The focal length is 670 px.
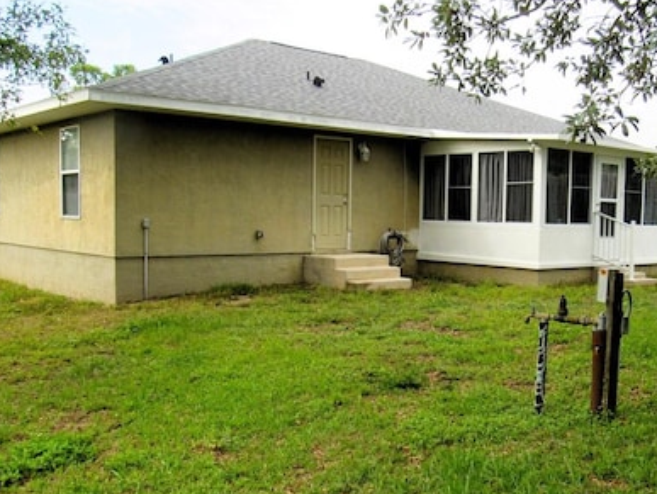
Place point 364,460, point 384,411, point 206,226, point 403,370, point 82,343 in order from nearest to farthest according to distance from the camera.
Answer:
point 364,460, point 384,411, point 403,370, point 82,343, point 206,226

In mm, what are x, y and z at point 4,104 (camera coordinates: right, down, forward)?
(-3162, -1397, 7065)

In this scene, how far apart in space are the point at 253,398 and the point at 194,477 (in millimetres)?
1284

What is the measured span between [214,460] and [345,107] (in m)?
8.29

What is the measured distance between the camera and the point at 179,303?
9339 mm

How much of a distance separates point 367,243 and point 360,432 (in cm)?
760

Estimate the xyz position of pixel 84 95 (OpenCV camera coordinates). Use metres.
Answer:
(-3.00, -1.87, 8.78)

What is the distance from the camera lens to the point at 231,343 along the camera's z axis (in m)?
6.80

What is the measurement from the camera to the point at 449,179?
12.0 m

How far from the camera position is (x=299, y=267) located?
434 inches

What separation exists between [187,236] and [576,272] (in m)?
6.42

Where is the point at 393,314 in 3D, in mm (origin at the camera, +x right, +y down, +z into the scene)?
(811, 848, 8334)

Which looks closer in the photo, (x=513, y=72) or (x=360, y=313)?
(x=513, y=72)

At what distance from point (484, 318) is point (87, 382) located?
172 inches

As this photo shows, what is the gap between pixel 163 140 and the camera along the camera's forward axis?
9.83 metres

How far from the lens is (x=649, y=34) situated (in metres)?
3.98

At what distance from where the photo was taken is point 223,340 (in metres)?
6.96

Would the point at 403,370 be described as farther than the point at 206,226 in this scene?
No

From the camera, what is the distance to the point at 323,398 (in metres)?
4.98

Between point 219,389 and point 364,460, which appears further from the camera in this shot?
point 219,389

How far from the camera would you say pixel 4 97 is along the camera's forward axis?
22.9 ft

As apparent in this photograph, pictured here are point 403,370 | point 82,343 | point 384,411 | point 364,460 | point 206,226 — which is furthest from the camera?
point 206,226

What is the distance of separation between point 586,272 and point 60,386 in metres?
8.77
